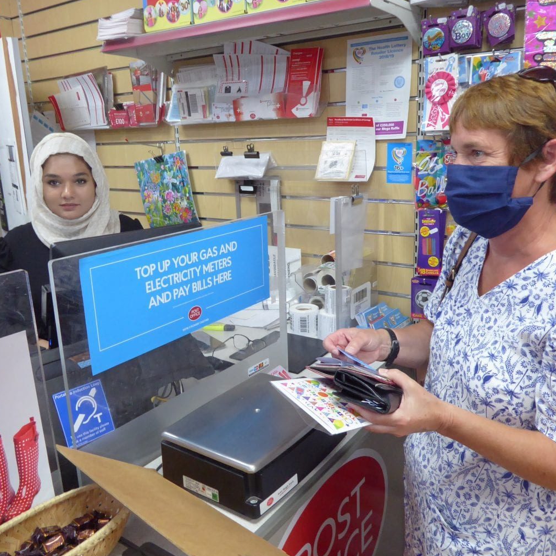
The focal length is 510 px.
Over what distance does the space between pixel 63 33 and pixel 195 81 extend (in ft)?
4.78

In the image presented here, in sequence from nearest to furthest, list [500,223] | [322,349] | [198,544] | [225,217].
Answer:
[198,544] → [500,223] → [322,349] → [225,217]

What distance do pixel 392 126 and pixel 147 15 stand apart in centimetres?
124

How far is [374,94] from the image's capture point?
2227 millimetres

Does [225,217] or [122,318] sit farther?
[225,217]

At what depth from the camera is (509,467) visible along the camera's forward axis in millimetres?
1025

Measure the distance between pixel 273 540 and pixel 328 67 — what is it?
78.1 inches

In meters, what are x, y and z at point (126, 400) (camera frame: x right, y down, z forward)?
(-0.39, 0.32, 1.31)

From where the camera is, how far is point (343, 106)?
7.71ft

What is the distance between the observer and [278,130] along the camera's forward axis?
2573 millimetres

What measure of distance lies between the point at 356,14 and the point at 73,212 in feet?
4.94

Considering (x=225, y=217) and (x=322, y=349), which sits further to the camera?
(x=225, y=217)

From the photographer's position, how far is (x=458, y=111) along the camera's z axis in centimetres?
117

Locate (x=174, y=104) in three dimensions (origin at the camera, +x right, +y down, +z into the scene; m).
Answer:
(-0.59, -1.00, 2.92)

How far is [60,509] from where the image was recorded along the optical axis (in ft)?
3.44

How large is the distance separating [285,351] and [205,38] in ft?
5.22

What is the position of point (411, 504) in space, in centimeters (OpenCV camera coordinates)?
(37, 63, 141)

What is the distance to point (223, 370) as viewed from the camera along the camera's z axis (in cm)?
159

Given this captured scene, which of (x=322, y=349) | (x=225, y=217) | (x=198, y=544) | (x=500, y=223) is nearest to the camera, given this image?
(x=198, y=544)

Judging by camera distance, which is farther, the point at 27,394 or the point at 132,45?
the point at 132,45

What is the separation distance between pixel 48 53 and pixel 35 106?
1.50 feet

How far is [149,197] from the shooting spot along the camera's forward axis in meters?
3.24

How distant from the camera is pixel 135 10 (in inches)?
92.6
